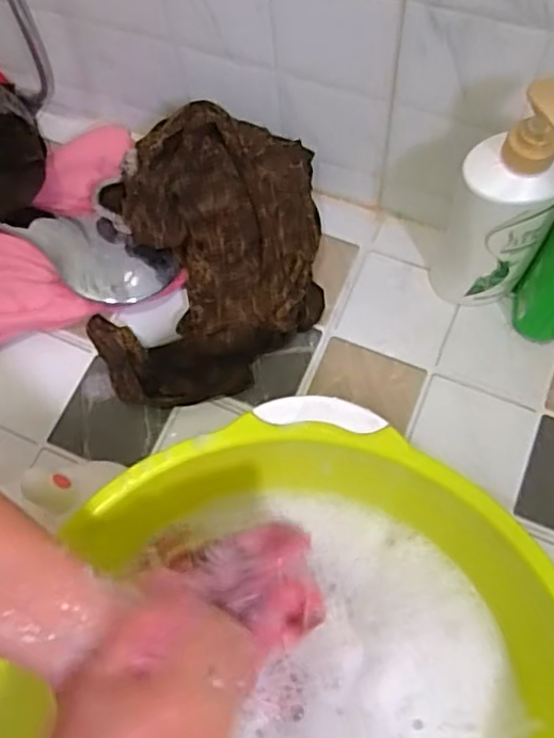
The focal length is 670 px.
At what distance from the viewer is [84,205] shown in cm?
68.6

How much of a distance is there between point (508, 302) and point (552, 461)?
15.2 cm

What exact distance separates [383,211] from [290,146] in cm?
12.5

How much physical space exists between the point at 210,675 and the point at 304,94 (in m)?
0.46

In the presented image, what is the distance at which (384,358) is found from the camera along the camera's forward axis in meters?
0.63

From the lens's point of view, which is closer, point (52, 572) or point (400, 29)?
point (52, 572)

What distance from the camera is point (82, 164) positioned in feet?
2.20

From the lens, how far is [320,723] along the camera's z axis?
480mm

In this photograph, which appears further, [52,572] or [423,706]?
[423,706]

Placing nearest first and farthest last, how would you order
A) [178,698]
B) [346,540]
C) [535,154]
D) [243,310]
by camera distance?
[178,698] < [535,154] < [346,540] < [243,310]

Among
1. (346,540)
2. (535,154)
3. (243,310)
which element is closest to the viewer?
(535,154)

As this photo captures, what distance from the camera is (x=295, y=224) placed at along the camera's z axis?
0.60 metres

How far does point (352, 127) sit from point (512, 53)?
0.16 metres

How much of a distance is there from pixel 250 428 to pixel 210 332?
164mm

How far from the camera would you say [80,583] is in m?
0.35

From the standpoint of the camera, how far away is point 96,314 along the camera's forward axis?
0.64 metres

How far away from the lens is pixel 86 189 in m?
0.68

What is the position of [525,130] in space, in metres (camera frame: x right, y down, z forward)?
(0.168, -0.162, 0.446)

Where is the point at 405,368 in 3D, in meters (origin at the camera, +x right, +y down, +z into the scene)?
(0.118, -0.002, 0.623)

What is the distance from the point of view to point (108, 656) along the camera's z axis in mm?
335

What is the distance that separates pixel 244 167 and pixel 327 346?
0.596ft

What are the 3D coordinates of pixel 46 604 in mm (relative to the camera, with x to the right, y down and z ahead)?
(-114, 115, 334)

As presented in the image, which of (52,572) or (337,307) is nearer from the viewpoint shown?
(52,572)
